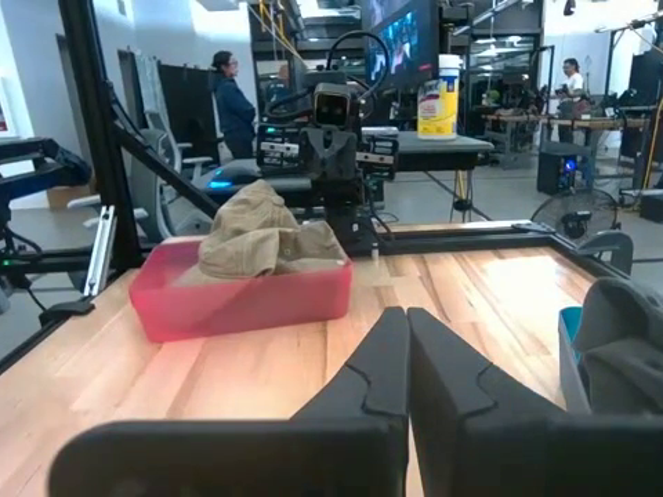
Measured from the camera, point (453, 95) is 116 centimetres away.
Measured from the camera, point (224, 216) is 60 centimetres away.
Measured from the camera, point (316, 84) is 62 centimetres away.
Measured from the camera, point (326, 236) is 63 centimetres away.
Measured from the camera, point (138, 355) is 50 centimetres away.
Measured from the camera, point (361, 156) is 61 centimetres away.
